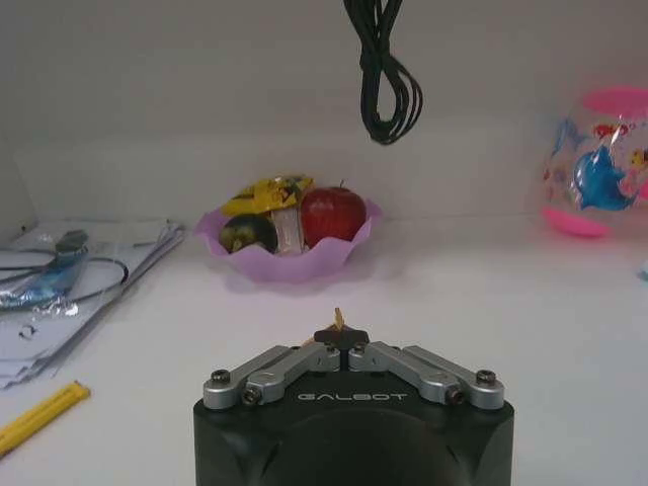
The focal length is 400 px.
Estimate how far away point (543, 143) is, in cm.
53.1
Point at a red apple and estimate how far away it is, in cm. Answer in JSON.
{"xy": [334, 212], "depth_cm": 44.6}
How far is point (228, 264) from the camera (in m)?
0.483
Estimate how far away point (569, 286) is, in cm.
39.6
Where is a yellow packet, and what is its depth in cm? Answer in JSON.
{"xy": [279, 192], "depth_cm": 47.0}
